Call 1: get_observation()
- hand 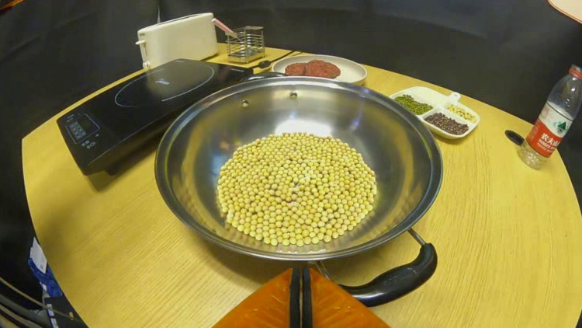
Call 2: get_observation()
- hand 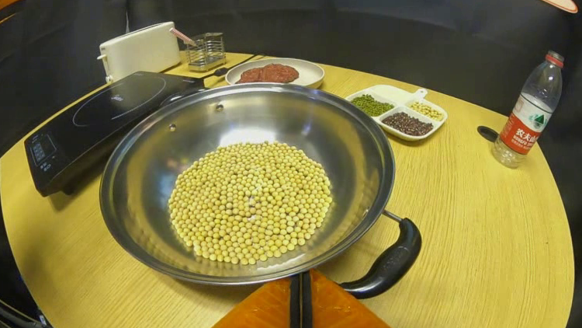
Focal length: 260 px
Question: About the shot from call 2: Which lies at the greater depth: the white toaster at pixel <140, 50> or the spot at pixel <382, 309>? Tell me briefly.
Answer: That's the white toaster at pixel <140, 50>.

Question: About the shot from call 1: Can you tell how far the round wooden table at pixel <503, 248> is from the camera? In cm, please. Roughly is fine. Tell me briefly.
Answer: Approximately 19 centimetres.

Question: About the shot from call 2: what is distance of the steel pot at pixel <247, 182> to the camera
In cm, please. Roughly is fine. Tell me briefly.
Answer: The depth is 25 centimetres.

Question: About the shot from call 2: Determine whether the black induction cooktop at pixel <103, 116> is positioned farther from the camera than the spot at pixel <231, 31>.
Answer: no

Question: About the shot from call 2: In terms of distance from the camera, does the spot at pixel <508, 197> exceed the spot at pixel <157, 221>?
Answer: yes

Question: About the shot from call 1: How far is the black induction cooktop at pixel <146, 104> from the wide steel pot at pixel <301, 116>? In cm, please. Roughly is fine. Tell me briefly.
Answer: Around 24 centimetres, point to point.

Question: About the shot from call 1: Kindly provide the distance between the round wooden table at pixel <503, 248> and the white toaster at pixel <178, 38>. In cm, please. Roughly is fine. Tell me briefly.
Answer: I'd say 78 centimetres.

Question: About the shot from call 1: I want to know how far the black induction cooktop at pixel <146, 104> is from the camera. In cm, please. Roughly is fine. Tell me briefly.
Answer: The camera is 33 centimetres from the black induction cooktop at pixel <146, 104>.

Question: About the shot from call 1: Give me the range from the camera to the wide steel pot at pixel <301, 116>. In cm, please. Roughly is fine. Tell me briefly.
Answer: Somewhere near 32 centimetres.

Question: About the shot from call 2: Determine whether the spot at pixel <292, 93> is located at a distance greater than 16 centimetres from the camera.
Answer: yes

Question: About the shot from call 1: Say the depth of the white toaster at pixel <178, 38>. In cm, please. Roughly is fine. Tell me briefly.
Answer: Looks like 52 centimetres.

